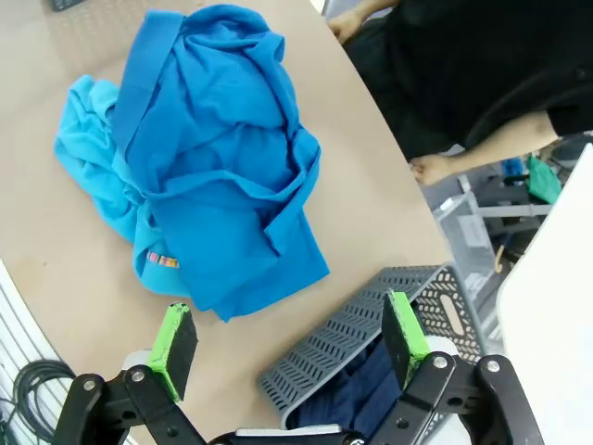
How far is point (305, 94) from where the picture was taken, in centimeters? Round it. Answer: 47 cm
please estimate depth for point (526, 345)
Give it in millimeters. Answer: 732 mm
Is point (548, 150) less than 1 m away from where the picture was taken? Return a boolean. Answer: False
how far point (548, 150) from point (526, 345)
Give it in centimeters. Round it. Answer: 254 cm
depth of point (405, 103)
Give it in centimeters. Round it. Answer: 62 cm
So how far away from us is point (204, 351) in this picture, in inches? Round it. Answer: 16 in
